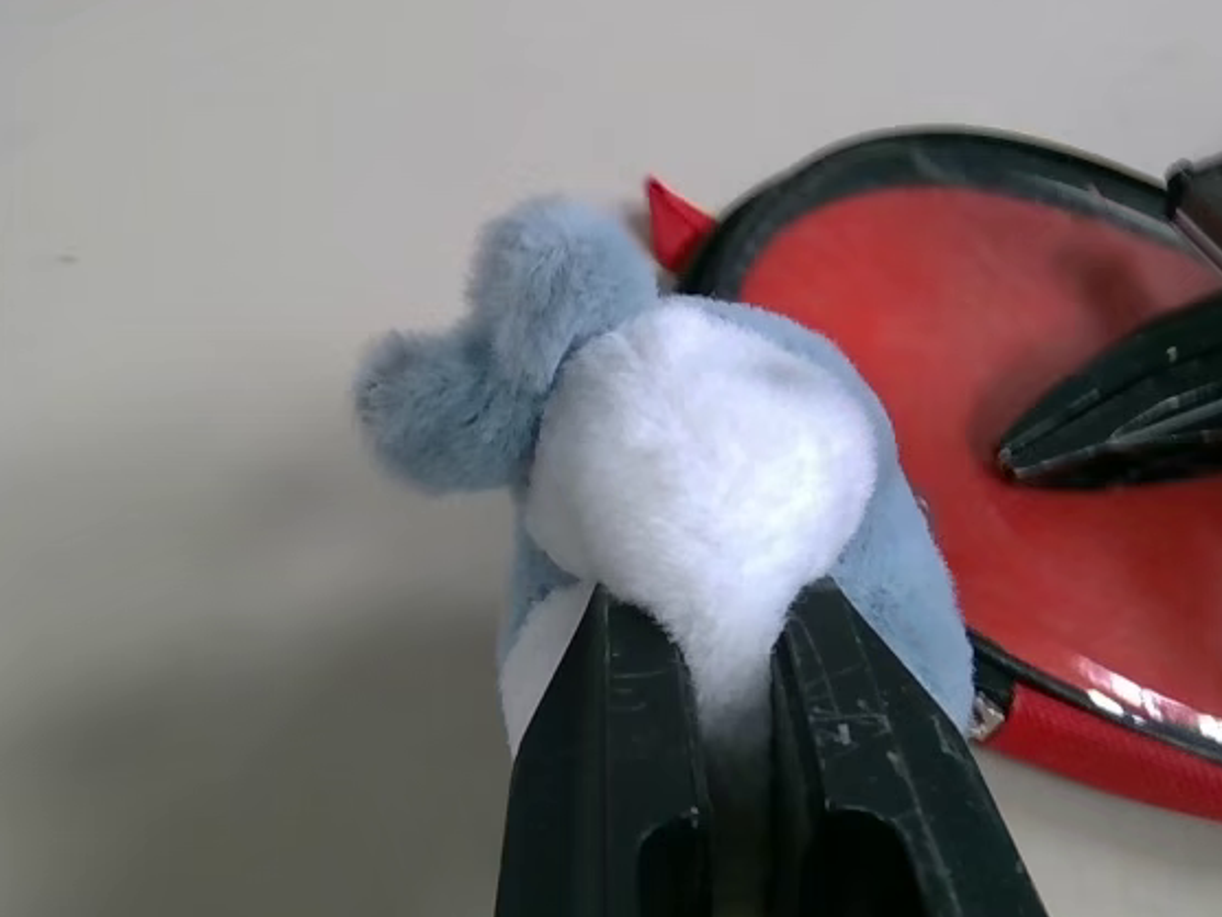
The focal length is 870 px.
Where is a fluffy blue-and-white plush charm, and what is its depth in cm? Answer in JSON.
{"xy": [683, 457], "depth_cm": 7.5}
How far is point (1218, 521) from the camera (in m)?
0.179
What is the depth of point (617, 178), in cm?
23.7
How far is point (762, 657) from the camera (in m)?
0.072
